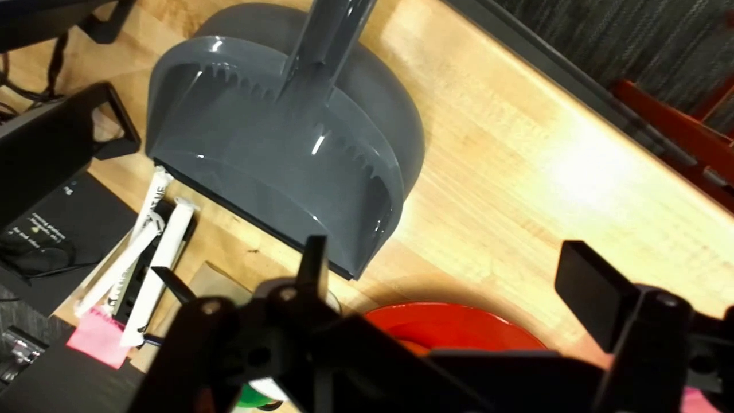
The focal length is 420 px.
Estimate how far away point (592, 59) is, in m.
1.204
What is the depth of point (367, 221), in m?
0.381
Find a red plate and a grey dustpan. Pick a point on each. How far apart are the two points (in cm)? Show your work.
Red plate: pixel (453, 320), depth ≈ 40.7 cm
Grey dustpan: pixel (274, 132), depth ≈ 35.6 cm
Gap across the image ≈ 23.8 cm
Depth gap = 40.7 - 35.6 = 5.1 cm
Total distance = √(gap across the image² + depth gap²) = √(23.8² + 5.1²) = 24.3 cm
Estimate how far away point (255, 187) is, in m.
0.387
